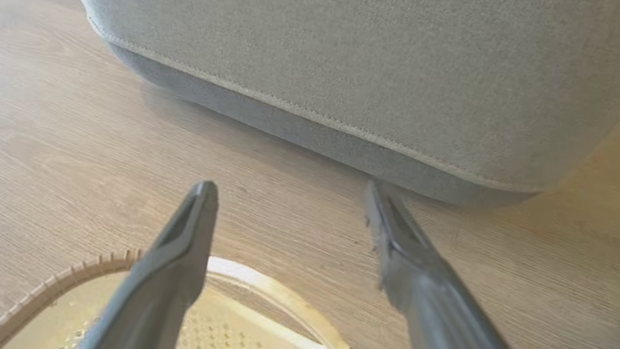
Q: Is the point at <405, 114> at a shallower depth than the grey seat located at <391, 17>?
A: no
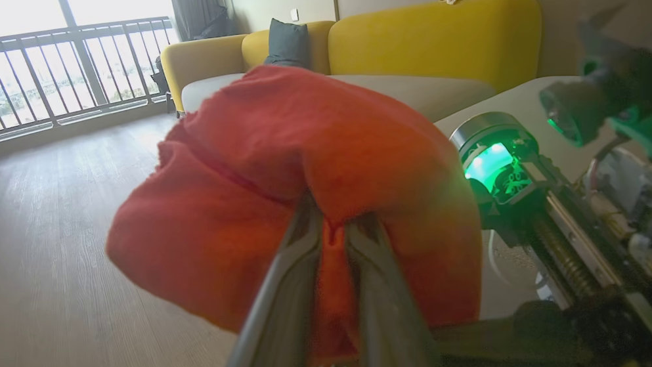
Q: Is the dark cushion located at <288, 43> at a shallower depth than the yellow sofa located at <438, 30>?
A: no
